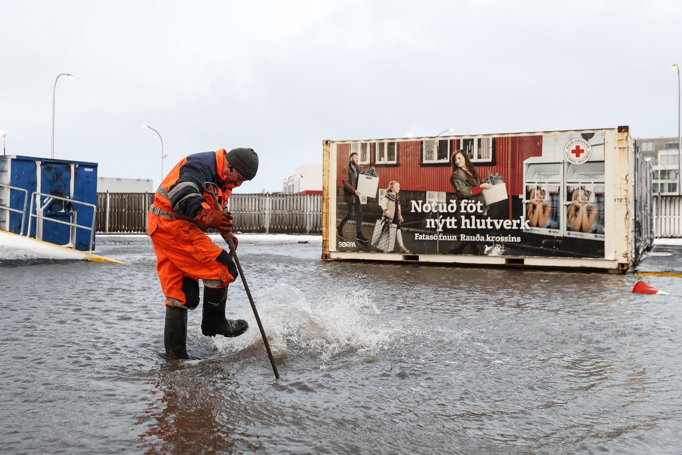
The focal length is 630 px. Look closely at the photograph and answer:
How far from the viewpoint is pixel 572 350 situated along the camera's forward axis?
496 centimetres

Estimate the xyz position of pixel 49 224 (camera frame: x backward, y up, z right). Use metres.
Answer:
(-14.20, 0.07, -6.52)

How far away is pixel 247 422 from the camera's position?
324 centimetres

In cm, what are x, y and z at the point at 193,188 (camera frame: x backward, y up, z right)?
(-423, 26, -98)

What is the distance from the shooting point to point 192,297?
4602mm

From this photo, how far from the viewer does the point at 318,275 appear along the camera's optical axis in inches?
434

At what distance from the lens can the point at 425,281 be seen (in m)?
10.2

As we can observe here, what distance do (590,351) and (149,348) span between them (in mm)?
3442

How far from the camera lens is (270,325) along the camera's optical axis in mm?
5527

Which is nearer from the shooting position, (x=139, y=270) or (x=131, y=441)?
(x=131, y=441)

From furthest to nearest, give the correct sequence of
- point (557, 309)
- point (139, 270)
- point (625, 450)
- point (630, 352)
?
1. point (139, 270)
2. point (557, 309)
3. point (630, 352)
4. point (625, 450)

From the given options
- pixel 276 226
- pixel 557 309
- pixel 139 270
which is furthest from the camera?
pixel 276 226

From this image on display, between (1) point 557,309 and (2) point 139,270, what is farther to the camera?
(2) point 139,270

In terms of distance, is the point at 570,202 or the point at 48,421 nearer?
the point at 48,421

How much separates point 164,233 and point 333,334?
5.49 ft

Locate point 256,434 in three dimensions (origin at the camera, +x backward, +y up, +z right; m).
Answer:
(-3.07, -1.00, -0.41)

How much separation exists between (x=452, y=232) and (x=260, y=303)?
762 cm

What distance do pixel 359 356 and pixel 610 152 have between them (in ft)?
29.1

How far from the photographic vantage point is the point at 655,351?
494 centimetres

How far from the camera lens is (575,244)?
40.0ft

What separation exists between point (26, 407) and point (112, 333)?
2.06 meters

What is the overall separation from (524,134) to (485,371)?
8984mm

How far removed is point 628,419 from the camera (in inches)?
132
